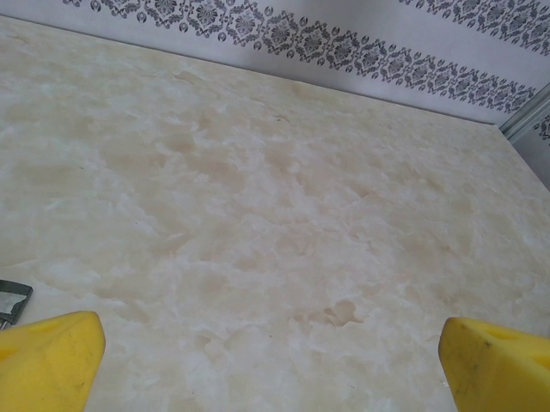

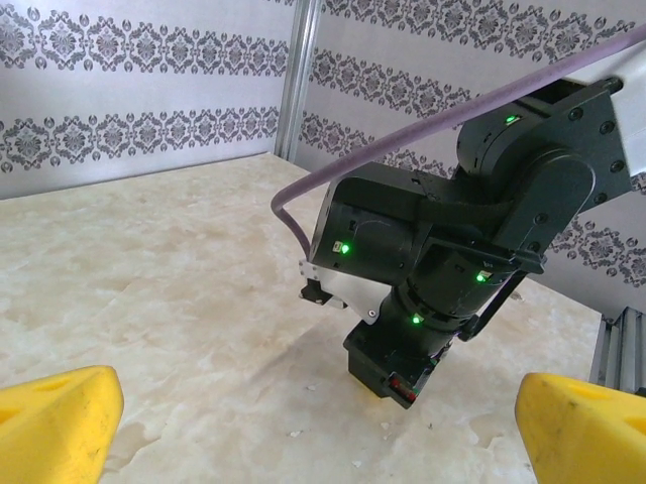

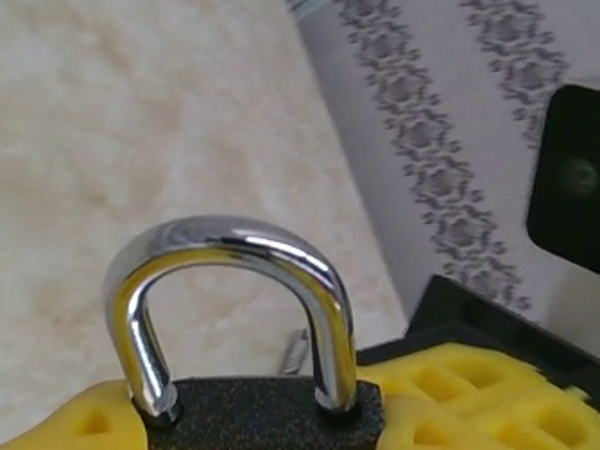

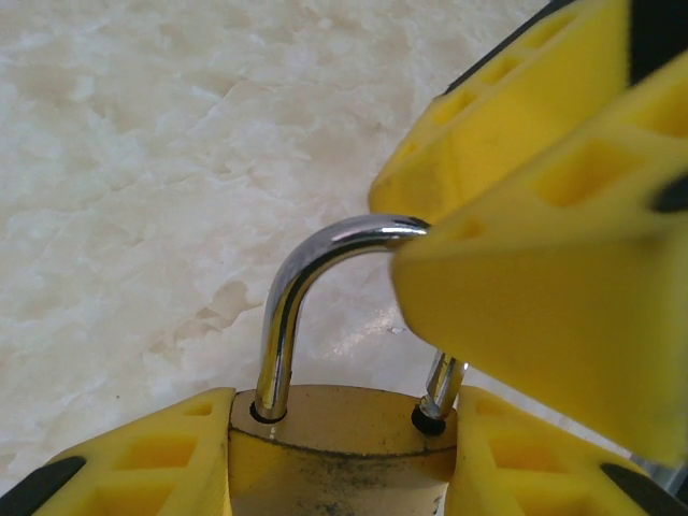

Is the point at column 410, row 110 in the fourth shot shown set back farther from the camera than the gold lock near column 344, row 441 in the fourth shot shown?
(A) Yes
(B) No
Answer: A
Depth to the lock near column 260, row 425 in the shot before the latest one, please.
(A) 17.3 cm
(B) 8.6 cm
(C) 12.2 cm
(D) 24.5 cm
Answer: B
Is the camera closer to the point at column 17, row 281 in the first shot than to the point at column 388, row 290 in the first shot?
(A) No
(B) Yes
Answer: B
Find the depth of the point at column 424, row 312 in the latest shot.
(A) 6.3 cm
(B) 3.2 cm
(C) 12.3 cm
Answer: A
